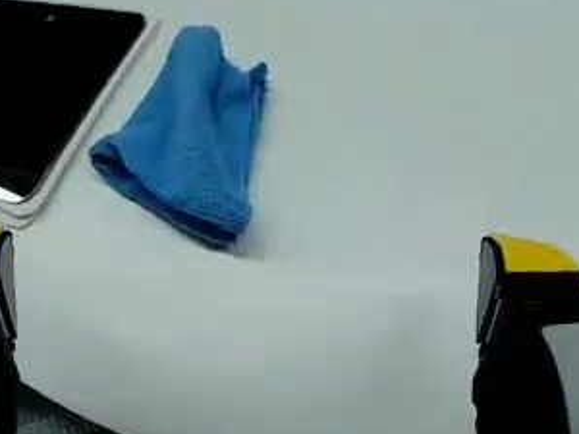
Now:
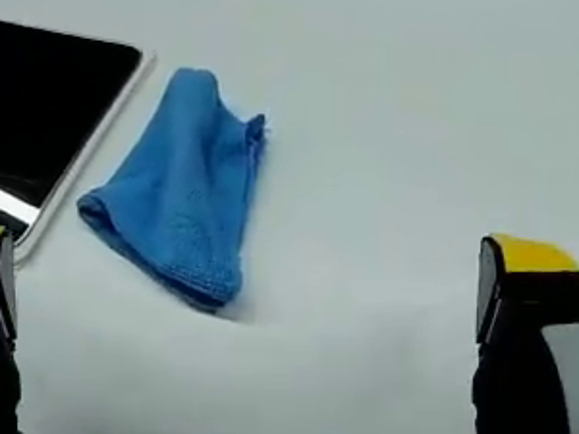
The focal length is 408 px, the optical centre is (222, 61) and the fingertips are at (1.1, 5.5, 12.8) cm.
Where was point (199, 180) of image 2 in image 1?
[207, 122]
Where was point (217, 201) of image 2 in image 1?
[224, 142]
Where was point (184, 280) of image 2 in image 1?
[194, 212]
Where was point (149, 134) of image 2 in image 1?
[159, 83]
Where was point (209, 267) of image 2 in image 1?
[219, 196]
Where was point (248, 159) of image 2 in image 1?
[252, 103]
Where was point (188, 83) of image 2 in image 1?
[193, 39]
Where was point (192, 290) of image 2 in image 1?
[202, 222]
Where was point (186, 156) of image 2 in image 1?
[193, 102]
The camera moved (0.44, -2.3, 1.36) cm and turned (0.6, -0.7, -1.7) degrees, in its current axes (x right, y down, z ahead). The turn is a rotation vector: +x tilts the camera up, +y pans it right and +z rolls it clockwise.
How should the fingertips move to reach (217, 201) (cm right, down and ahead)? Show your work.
Same point in image 1: (224, 142)
Lens distortion: too large to triangulate
Depth by eye: about 18.0 cm
Right of the camera: about -0.2 cm
Down from the camera: about 6.5 cm
From the fingertips = (right, down, depth) - fingertips = (-0.2, 6.5, 18.0) - (1.1, 5.5, 12.8) = (-1.3, 1.0, 5.2) cm
Is that point where the fingertips would close? no
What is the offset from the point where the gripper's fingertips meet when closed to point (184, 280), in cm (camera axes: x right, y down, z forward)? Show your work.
Same point in image 1: (194, 212)
Lens distortion: too large to triangulate
Depth by eye: about 14.0 cm
Right of the camera: about -1.5 cm
Down from the camera: about 8.4 cm
From the fingertips = (right, down, depth) - fingertips = (-1.5, 8.4, 14.0) - (1.1, 5.5, 12.8) = (-2.6, 2.9, 1.2) cm
Is that point where the fingertips would close? no
